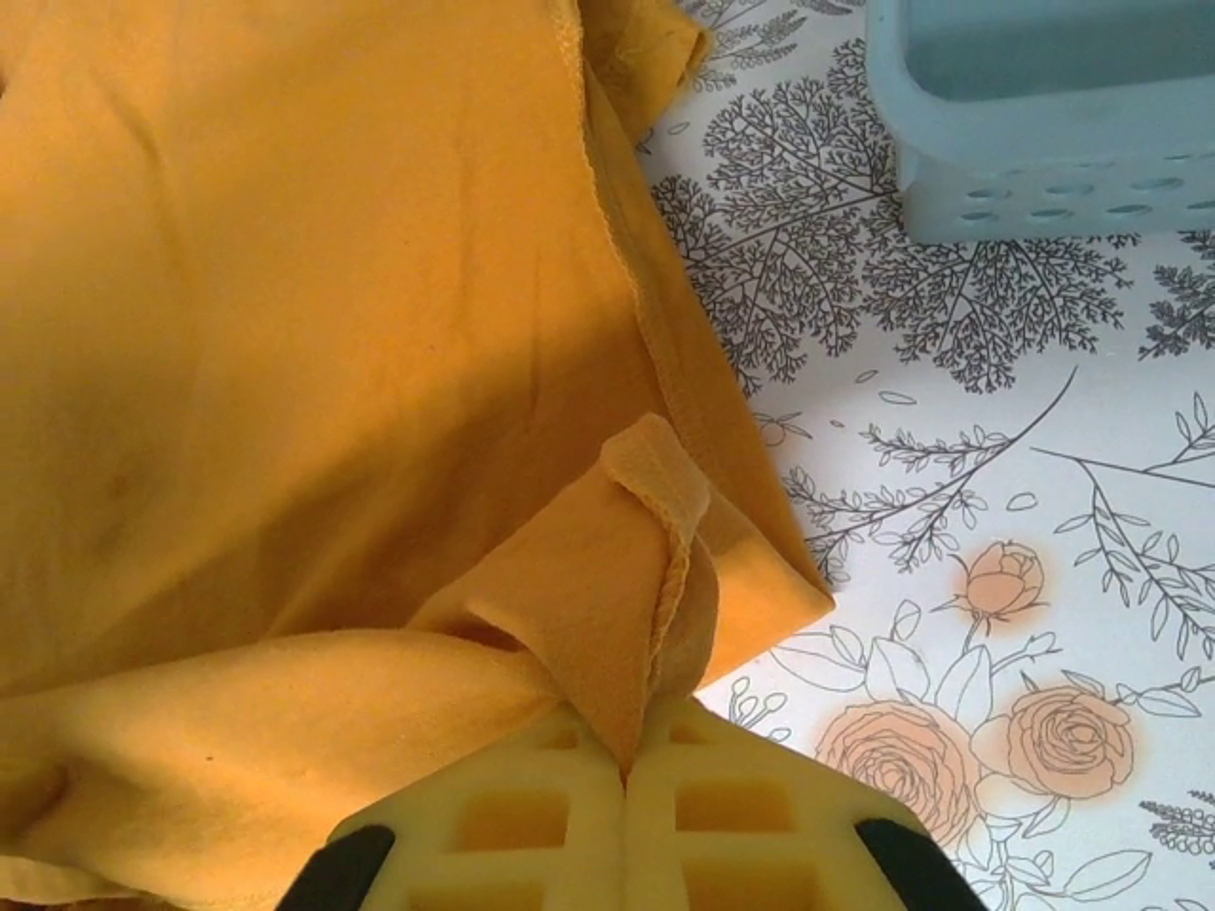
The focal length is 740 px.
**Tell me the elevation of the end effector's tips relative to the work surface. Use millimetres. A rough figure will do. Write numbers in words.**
one hundred thirteen millimetres

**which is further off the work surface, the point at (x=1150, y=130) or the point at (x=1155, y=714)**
the point at (x=1150, y=130)

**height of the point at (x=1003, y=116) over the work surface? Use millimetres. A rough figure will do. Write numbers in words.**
eighty-three millimetres

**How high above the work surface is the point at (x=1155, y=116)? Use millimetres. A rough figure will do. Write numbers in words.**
eighty-two millimetres

